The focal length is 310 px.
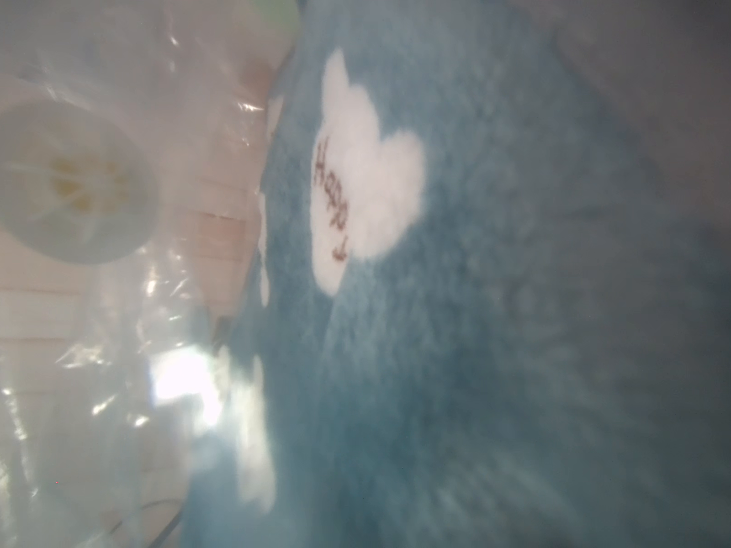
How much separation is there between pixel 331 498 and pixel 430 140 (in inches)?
3.92

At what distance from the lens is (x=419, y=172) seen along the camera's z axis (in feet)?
0.223

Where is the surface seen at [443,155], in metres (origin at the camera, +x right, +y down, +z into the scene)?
(0.016, -0.023, 0.064)

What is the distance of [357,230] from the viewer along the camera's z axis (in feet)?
0.281

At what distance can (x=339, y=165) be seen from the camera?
3.76 inches

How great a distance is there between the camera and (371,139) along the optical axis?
0.082m

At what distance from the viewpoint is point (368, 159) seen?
3.27 inches

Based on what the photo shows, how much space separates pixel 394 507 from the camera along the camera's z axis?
68mm

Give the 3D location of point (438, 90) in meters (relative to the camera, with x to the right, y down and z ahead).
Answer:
(0.016, -0.037, 0.065)

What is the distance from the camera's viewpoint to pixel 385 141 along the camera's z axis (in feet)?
0.253

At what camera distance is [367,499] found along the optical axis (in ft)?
0.266

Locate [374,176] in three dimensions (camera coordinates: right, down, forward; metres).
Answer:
(0.002, -0.024, 0.080)

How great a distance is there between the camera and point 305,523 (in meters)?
0.106
